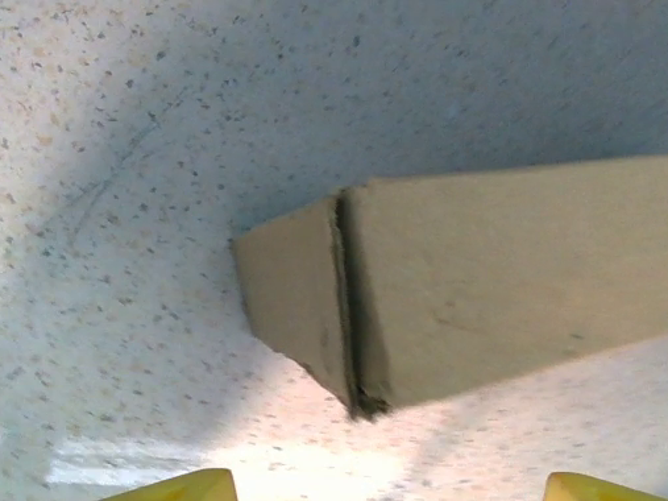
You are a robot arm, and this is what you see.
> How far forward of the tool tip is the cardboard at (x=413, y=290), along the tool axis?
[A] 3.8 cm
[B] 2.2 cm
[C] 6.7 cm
A
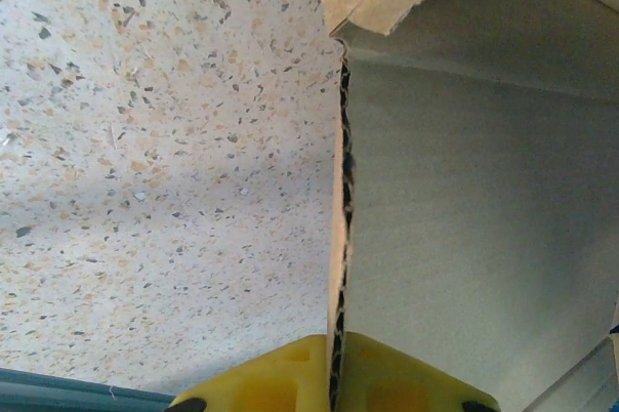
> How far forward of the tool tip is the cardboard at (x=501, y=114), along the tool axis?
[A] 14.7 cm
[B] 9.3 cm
B
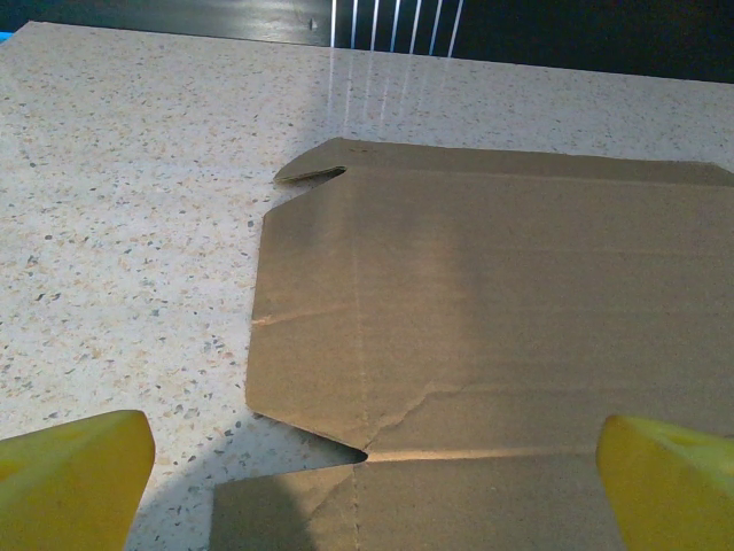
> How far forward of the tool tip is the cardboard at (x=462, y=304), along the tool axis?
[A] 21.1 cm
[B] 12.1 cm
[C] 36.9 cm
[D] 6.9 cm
B
